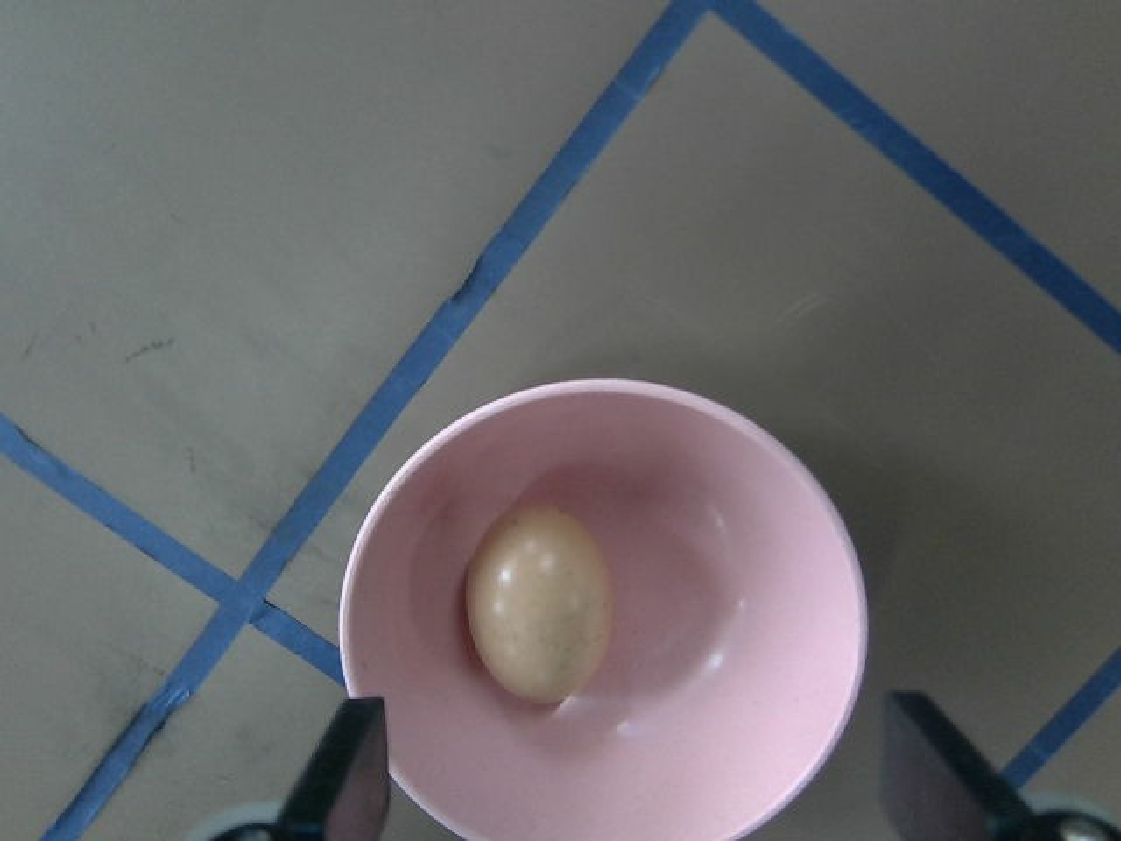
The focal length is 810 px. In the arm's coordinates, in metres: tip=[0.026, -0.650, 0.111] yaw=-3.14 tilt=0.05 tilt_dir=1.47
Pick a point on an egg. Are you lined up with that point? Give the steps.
Egg: at (538, 601)
Going straight down, the gripper lands at: (607, 567)
Offset right in the picture ≈ -0.021 m
Offset up in the picture ≈ -0.007 m
Picture right, in the arm's axes = (cos(yaw), sin(yaw)) = (cos(-3.14), sin(-3.14)) = (-1.000, -0.002)
Picture up, in the arm's axes = (-sin(yaw), cos(yaw)) = (0.002, -1.000)
Move = offset right × picture right + offset up × picture up = -0.021 × (-1.000, -0.002) + (-0.007) × (0.002, -1.000) = (0.021, 0.007) m
Target = tip + move = (0.026, -0.650) + (0.021, 0.007) = (0.047, -0.643) m
Length of the move = √(0.021² + 0.007²) = 0.022 m
Lined up (within 0.02 m)? 0.022 ≥ 0.02, so no
